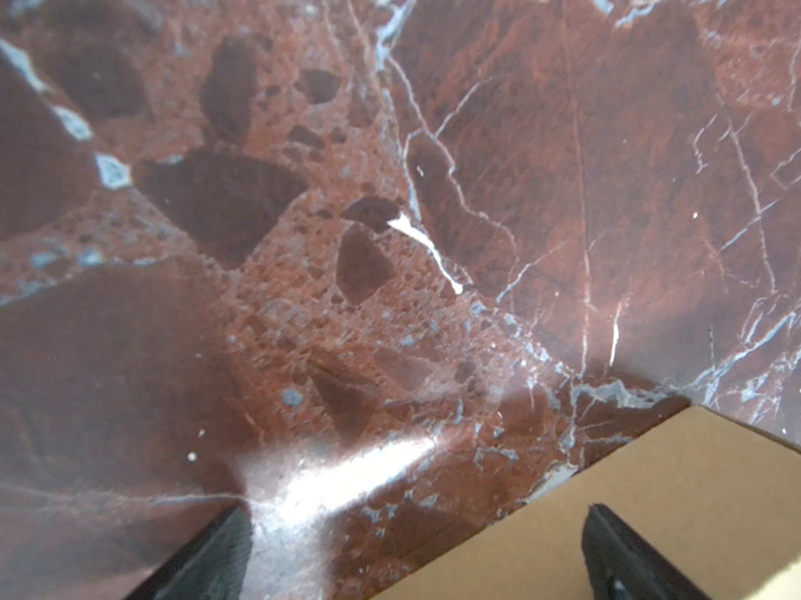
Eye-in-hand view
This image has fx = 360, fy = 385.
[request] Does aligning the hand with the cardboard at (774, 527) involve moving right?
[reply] Yes.
